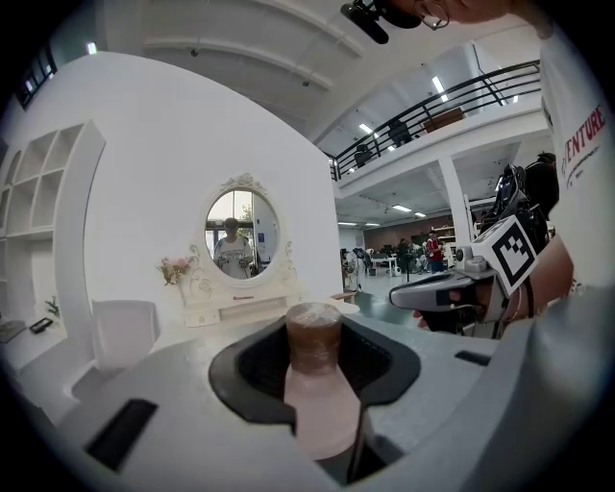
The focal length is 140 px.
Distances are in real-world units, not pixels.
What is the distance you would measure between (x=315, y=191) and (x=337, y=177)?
285.4 centimetres

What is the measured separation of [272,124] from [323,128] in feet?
13.184

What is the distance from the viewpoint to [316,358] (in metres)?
0.074

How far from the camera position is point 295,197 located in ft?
3.557

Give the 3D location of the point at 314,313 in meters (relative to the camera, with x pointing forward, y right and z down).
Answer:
(0.085, 0.004, 0.043)

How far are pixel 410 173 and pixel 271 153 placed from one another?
2.675m

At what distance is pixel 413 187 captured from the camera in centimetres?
335.9

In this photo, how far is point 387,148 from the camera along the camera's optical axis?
2.773 m

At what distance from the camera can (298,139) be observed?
117.9cm

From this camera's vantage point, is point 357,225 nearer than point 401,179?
No

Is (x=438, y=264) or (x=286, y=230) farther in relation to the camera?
(x=438, y=264)

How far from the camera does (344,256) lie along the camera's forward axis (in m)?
5.008

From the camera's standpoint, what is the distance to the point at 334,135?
4535 mm

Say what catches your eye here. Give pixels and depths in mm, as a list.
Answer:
- brown cap (315, 332): 72 mm

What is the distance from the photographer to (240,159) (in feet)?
2.790

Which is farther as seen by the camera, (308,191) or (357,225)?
(357,225)

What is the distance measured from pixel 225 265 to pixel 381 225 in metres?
5.760

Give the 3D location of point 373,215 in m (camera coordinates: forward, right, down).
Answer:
(5.186, 2.464, -1.109)
